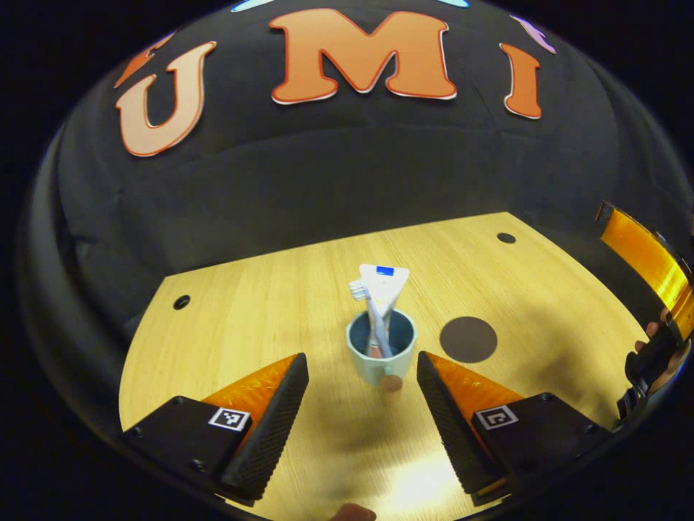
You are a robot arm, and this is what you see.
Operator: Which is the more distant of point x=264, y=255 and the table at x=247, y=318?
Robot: Point x=264, y=255.
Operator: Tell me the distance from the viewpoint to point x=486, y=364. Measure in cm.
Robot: 22.3 centimeters.
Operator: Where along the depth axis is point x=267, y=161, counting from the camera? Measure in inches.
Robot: 14.8 inches.
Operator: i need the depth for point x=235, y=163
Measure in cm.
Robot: 36.6 centimeters.
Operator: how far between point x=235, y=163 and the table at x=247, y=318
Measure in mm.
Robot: 320 millimeters.
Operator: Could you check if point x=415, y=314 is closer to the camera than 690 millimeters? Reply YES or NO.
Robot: YES.
